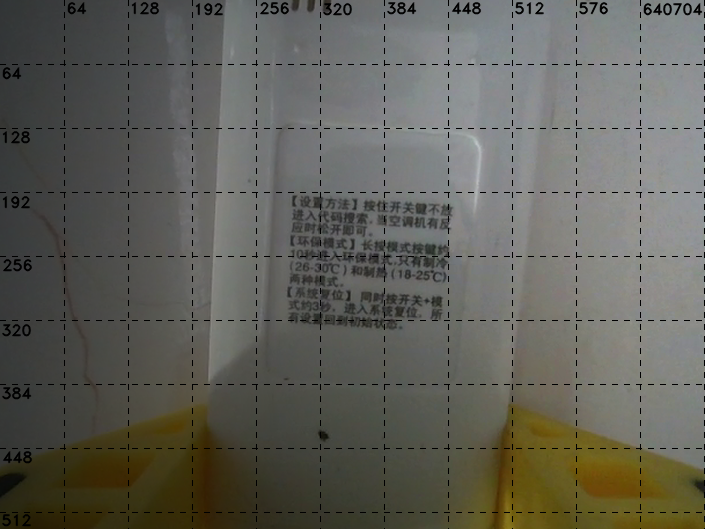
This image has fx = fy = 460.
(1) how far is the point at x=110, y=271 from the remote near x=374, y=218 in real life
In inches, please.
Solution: approximately 2.3 in
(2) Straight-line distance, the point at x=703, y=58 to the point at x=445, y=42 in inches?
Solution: approximately 2.1 in
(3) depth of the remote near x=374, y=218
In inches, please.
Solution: approximately 2.9 in
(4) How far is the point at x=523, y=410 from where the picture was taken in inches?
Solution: approximately 3.5 in
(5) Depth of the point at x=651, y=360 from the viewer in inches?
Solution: approximately 3.6 in
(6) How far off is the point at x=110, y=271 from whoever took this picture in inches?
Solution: approximately 3.7 in
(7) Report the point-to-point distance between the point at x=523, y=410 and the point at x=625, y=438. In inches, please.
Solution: approximately 1.0 in
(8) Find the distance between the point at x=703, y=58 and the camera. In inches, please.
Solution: approximately 3.3 in
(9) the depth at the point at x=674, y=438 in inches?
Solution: approximately 3.6 in
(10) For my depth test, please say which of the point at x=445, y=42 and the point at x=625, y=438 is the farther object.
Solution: the point at x=625, y=438
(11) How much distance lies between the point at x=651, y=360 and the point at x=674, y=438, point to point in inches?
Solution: approximately 0.7 in
